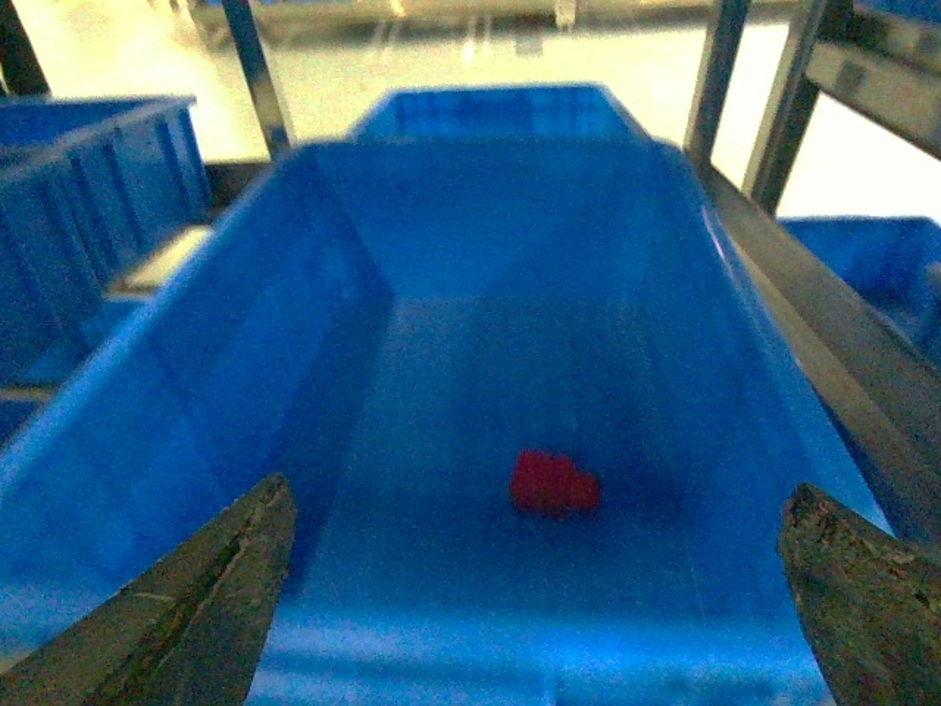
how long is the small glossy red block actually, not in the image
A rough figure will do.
About 6cm
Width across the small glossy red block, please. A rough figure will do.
About 4cm
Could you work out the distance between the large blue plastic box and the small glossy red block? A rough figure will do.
About 24cm
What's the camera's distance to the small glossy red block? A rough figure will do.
About 40cm
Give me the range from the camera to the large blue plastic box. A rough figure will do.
About 33cm
